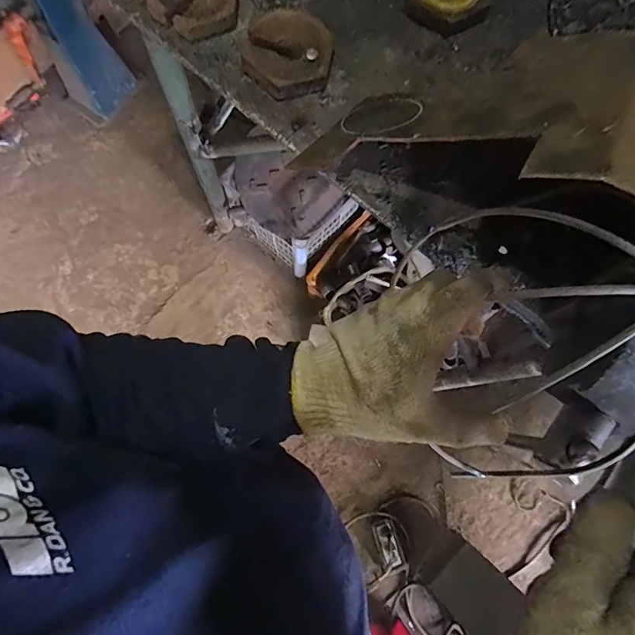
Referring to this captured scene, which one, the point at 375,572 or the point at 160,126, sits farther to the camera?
the point at 160,126

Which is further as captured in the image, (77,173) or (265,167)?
(77,173)

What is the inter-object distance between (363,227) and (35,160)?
1.151 meters

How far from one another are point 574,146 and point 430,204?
185mm

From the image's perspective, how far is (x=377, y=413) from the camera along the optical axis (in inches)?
11.54

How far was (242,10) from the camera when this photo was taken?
0.518 meters

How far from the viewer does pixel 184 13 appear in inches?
19.47

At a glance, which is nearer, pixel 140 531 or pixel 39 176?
pixel 140 531

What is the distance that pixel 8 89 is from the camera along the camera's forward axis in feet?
4.389

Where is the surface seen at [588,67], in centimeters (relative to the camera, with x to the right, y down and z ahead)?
(24.5, -22.7, 38.8)

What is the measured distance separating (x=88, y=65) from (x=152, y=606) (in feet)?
5.301

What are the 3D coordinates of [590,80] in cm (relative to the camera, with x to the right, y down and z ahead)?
(23.4, -20.3, 36.8)

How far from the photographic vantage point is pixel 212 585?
0.231 meters

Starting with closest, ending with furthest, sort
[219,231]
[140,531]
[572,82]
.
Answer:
[140,531] → [572,82] → [219,231]

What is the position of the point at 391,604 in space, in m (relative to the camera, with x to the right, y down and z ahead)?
(0.201, 0.776, 1.202)

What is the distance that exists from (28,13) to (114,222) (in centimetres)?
59.7

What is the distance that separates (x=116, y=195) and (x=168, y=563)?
4.774 feet

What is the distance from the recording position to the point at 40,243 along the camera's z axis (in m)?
1.363

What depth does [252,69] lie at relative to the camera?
1.615ft

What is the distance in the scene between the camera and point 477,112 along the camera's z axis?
1.311 feet

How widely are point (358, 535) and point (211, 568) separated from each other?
43.67 inches

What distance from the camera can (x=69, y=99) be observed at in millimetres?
1447

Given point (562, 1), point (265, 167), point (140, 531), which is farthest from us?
point (265, 167)
